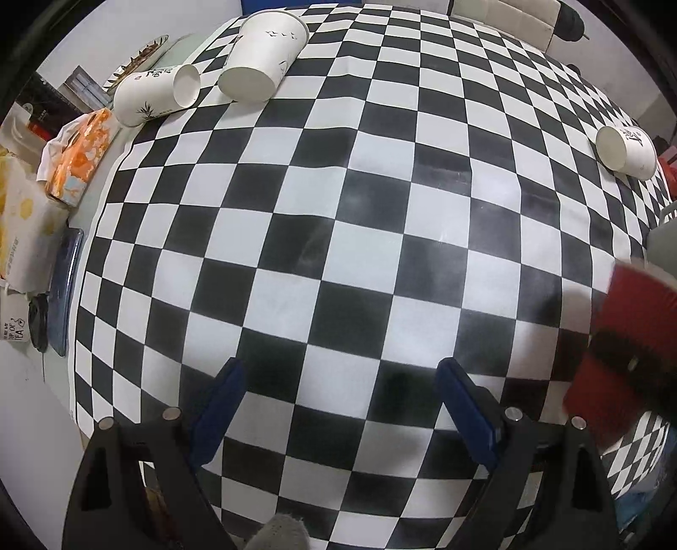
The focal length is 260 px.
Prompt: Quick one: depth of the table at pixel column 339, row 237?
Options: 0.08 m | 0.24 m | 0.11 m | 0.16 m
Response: 0.16 m

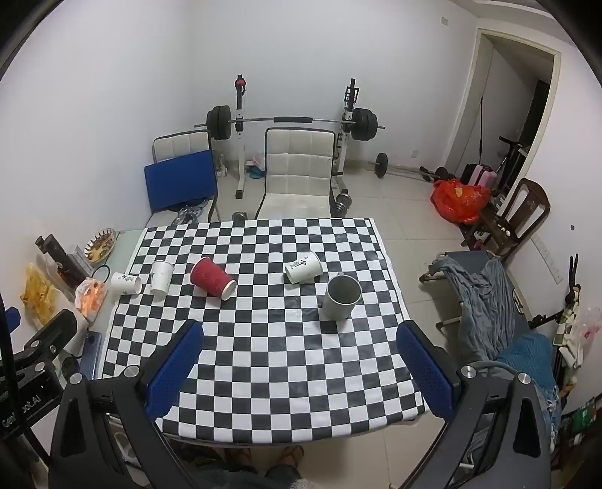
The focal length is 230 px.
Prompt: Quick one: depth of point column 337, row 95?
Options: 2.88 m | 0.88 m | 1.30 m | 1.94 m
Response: 1.94 m

